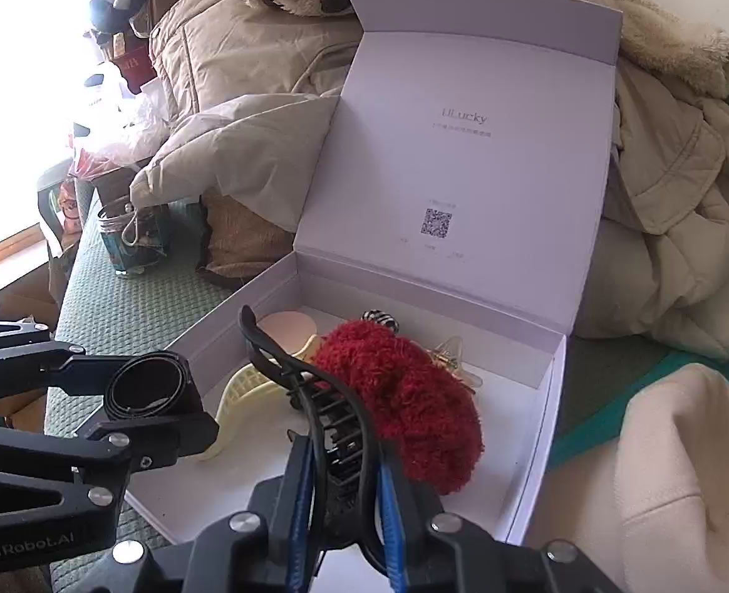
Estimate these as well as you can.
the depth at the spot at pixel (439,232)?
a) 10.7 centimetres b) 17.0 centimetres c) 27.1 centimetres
c
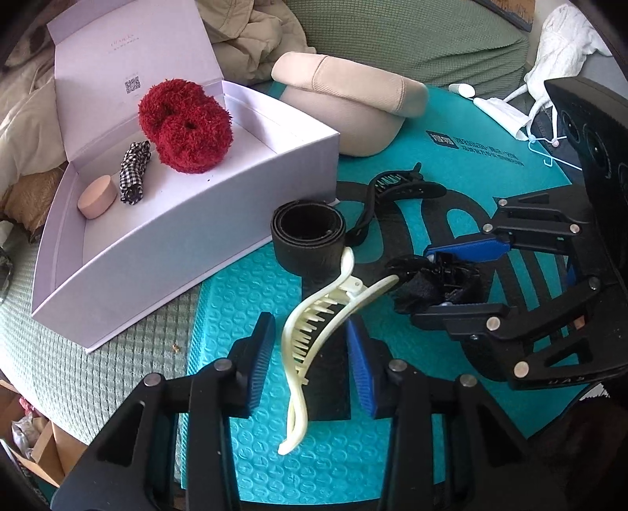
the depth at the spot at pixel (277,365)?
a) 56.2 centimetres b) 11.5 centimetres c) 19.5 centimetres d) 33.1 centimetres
b
